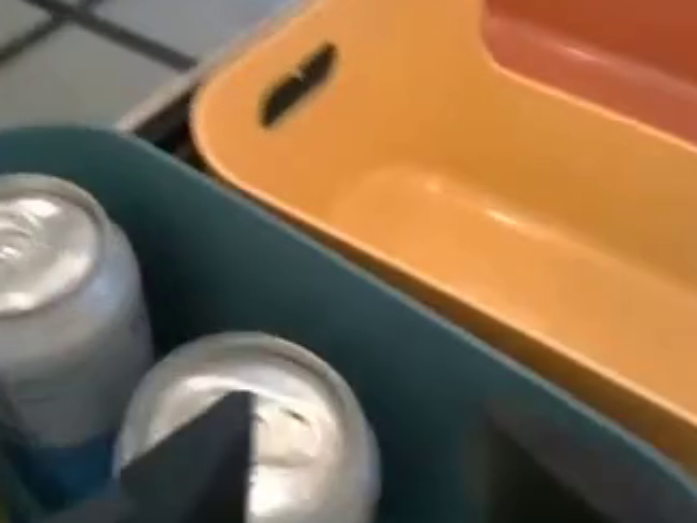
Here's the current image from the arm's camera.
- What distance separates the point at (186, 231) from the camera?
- 24.1 cm
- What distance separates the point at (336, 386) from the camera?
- 18.4 cm
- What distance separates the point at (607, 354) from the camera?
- 33.9 cm
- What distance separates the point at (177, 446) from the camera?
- 8.1 cm
